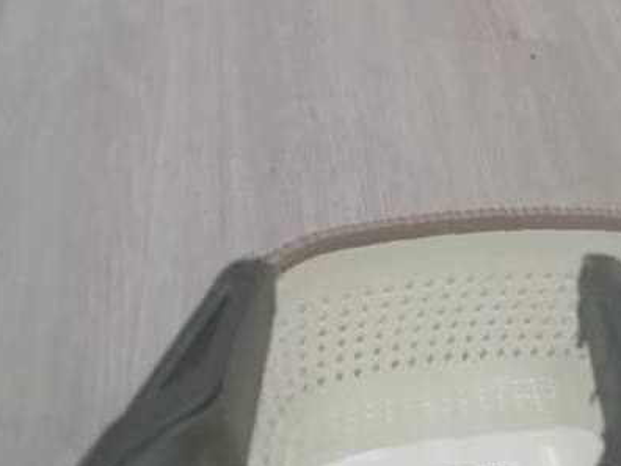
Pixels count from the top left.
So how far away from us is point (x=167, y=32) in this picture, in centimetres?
71.8 cm
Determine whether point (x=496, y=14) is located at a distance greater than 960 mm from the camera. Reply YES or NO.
NO
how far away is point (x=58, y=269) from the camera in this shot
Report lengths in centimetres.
57.6 cm
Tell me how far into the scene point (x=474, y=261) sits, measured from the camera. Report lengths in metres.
0.441 m
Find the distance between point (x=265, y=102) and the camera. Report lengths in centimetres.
67.4 cm
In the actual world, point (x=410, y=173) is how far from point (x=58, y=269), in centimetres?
27.4 cm
